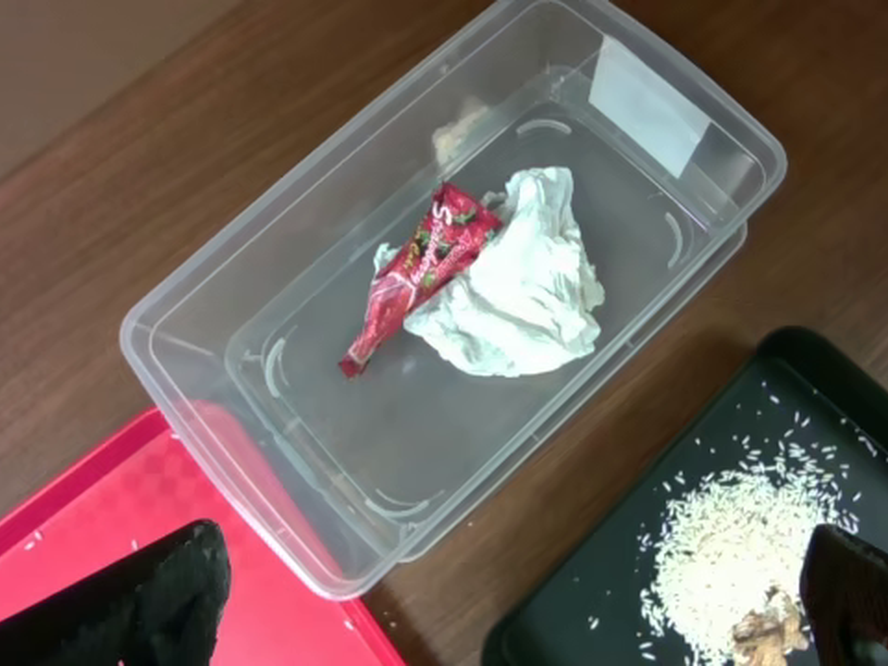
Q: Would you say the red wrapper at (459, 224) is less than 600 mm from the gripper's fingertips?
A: yes
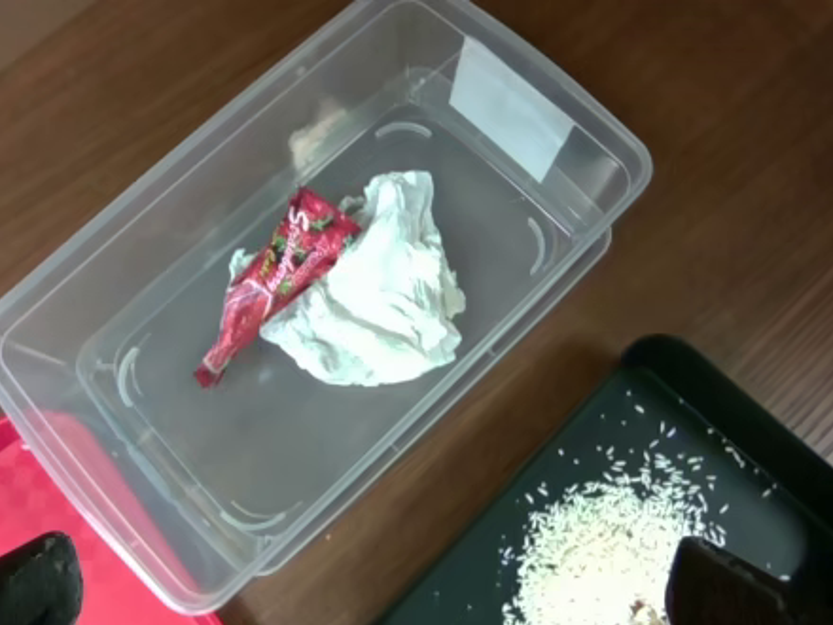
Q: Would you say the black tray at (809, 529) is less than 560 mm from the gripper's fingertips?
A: yes
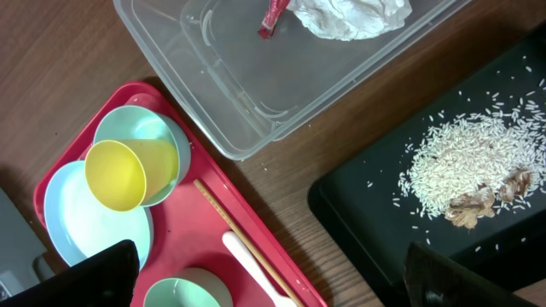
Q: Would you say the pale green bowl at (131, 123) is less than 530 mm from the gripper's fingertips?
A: yes
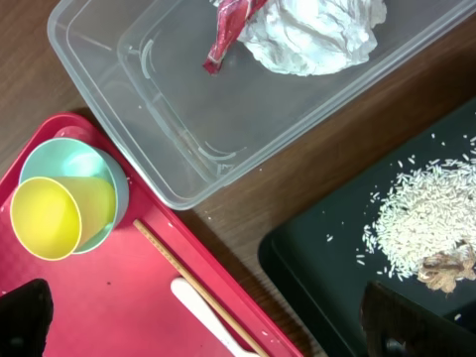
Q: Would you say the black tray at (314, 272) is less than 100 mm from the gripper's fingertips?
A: no
